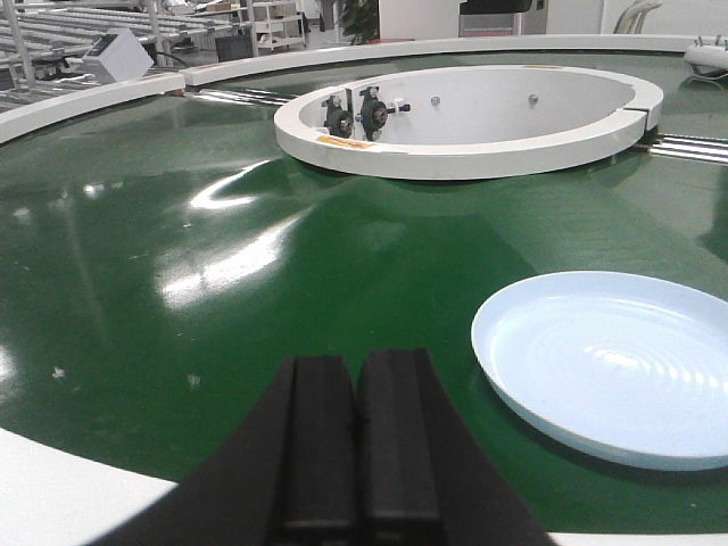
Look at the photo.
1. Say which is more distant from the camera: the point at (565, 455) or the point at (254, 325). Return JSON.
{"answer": "point at (254, 325)"}
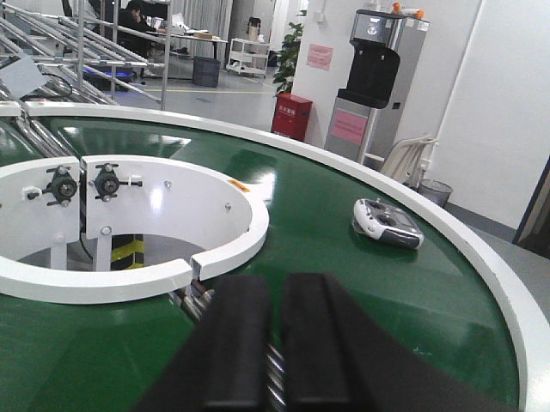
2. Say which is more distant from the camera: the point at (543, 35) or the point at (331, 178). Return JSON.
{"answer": "point at (543, 35)"}
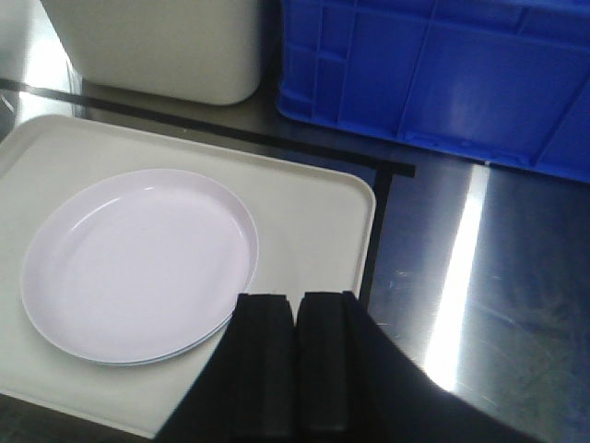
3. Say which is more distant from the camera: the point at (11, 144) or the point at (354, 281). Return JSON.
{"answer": "point at (11, 144)"}
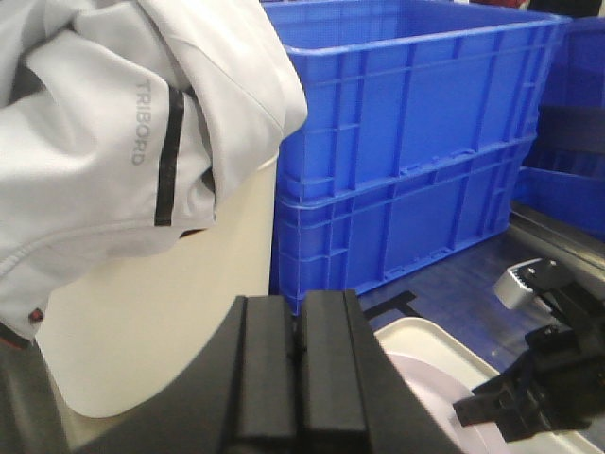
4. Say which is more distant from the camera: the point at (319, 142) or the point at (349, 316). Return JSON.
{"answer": "point at (319, 142)"}
